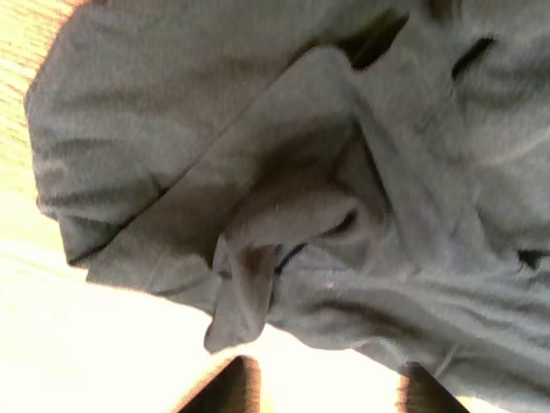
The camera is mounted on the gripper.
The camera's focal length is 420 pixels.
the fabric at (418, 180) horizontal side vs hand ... right
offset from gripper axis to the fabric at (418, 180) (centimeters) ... 3.3 right; 2.2 up
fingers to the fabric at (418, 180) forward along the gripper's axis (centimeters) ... 7.4
